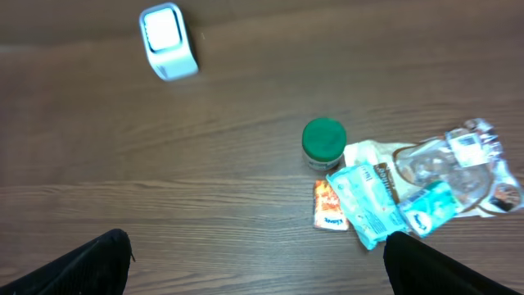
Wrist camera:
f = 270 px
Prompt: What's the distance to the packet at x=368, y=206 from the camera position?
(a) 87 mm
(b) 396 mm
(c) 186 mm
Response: (b)

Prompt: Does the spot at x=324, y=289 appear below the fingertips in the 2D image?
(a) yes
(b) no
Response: (a)

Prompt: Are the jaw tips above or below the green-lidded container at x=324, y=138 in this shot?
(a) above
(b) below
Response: (b)

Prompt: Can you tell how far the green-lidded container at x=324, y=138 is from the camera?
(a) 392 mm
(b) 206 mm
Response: (a)

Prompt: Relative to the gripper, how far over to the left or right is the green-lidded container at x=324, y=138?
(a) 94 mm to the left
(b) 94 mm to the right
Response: (b)

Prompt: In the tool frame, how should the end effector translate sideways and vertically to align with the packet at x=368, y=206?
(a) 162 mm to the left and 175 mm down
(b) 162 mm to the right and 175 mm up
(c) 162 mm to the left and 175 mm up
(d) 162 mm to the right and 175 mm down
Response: (d)

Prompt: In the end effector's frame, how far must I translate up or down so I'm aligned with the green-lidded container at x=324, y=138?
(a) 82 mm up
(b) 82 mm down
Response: (b)

